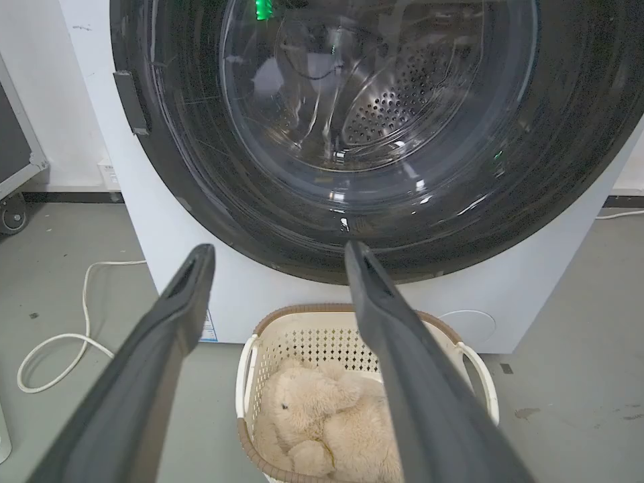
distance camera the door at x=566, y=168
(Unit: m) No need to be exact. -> 0.34 m.
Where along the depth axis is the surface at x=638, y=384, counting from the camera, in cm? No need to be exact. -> 60 cm.
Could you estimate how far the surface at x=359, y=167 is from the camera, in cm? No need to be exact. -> 42 cm.
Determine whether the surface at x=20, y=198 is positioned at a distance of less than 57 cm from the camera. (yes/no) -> No.
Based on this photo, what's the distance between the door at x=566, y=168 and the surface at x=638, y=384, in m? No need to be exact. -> 0.52 m.
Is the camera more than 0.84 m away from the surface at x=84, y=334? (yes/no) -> No.
